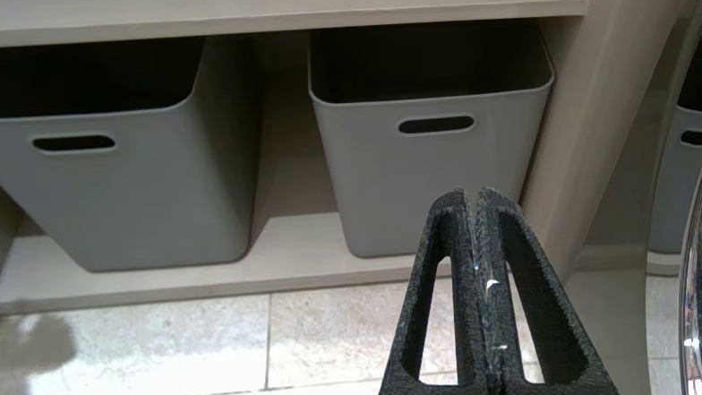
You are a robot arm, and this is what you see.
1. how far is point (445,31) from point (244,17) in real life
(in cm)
42.8 cm
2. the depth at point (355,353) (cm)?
76.9 cm
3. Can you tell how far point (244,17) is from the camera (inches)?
19.9 in
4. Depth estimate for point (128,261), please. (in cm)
82.2 cm
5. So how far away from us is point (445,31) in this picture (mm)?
856 mm
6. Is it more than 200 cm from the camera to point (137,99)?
no
